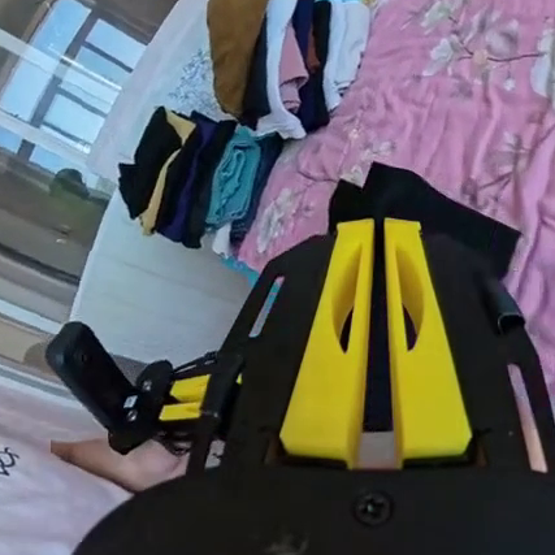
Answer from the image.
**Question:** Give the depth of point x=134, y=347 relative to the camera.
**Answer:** Roughly 167.1 centimeters.

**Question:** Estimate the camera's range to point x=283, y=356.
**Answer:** Roughly 7.9 centimeters.

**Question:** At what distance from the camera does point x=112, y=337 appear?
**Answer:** Roughly 161.5 centimeters.

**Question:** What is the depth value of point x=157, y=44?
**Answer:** Roughly 124.4 centimeters.

